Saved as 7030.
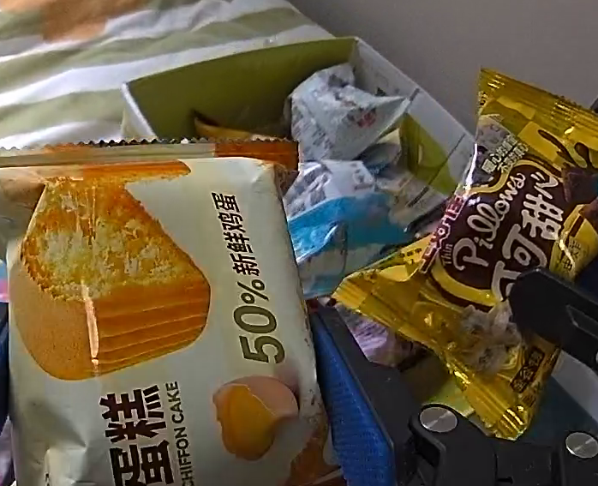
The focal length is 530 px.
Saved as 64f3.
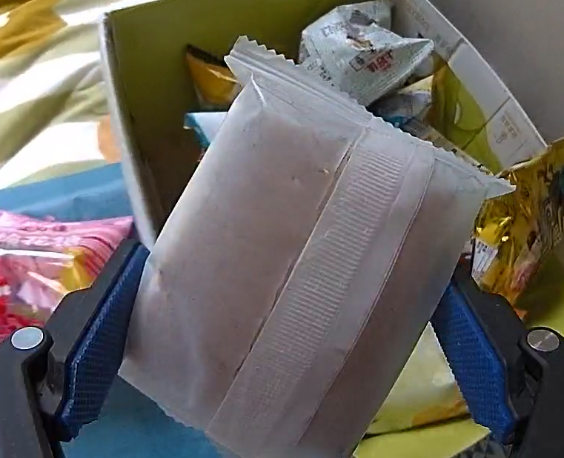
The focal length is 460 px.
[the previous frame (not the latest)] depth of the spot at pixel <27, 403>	3.3 inches
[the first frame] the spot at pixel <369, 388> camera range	3.6 inches
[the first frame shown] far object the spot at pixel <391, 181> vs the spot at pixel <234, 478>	the spot at pixel <391, 181>
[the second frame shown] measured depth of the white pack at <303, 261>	3.7 inches
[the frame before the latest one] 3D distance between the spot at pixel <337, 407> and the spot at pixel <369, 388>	0.4 inches
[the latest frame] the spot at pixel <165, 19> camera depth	10.9 inches
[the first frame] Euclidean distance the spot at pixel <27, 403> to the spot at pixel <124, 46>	34.4 inches
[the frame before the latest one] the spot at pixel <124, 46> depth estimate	32.9 inches
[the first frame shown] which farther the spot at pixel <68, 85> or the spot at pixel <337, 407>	the spot at pixel <68, 85>
